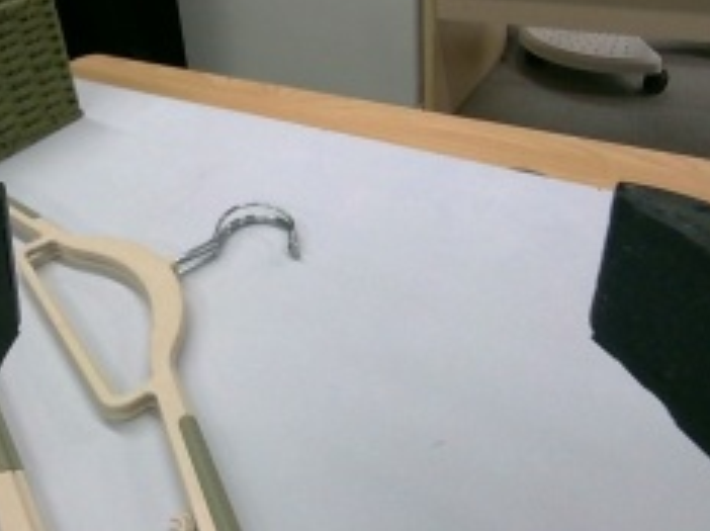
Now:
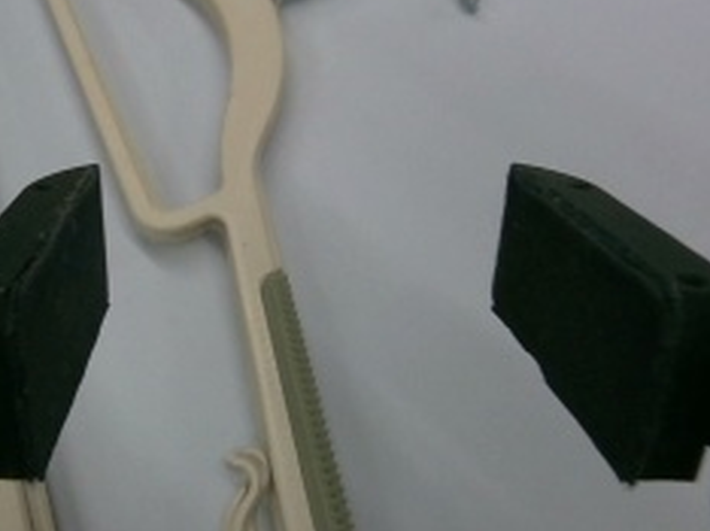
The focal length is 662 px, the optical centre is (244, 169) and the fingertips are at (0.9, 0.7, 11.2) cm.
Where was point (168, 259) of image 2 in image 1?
[124, 430]
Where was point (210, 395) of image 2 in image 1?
[156, 496]
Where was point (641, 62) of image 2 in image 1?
[399, 268]
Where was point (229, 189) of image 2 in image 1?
[156, 377]
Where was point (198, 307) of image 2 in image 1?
[147, 454]
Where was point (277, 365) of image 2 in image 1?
[193, 466]
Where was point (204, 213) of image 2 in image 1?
[142, 392]
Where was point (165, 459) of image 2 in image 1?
out of view
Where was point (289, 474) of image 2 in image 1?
[205, 522]
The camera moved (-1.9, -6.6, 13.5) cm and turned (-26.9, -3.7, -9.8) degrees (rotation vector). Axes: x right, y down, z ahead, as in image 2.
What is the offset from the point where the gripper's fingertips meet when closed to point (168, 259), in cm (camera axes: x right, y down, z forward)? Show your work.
In image 1: (124, 430)
Lens distortion: small
Without the rotation = (124, 430) rotated by (26.9, 3.7, 9.8) degrees = (160, 88)
Disparity in y = 88 - 259 = -171 px
Pixels from centre = 88 - 169 = -81 px
Depth = (focal length * move down - pixels from centre * move ahead) / disparity = (662 * (-6.6) - (-81) * 13.5) / (-171) = (-4369.2 - (-1093.5)) / (-171) = -3275.7 / (-171) = 19.2 cm
Right of the camera = (x - centre x) * depth / focal length = (168 - 244) * 19.2 / 662 = -2.2 cm
Down from the camera = (y - centre y) * depth / focal length = (259 - 169) * 19.2 / 662 = 2.6 cm
Offset = (right, down, depth) - fingertips = (-2.2, 2.6, 19.2) - (0.9, 0.7, 11.2) = (-3.1, 1.9, 8.0) cm
Between the fingers? no
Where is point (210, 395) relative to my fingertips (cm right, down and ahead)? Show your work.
In image 1: (156, 496)
Lens distortion: small
Without the rotation = (156, 496) rotated by (26.9, 3.7, 9.8) degrees = (183, 148)
Disparity in y = 148 - 395 = -247 px
Pixels from centre = 148 - 169 = -21 px
Depth = (focal length * move down - pixels from centre * move ahead) / disparity = (662 * (-6.6) - (-21) * 13.5) / (-247) = (-4369.2 - (-283.5)) / (-247) = -4085.7 / (-247) = 16.5 cm
Right of the camera = (x - centre x) * depth / focal length = (210 - 244) * 16.5 / 662 = -0.8 cm
Down from the camera = (y - centre y) * depth / focal length = (395 - 169) * 16.5 / 662 = 5.6 cm
Offset = (right, down, depth) - fingertips = (-0.8, 5.6, 16.5) - (0.9, 0.7, 11.2) = (-1.7, 4.9, 5.3) cm
Between the fingers? no
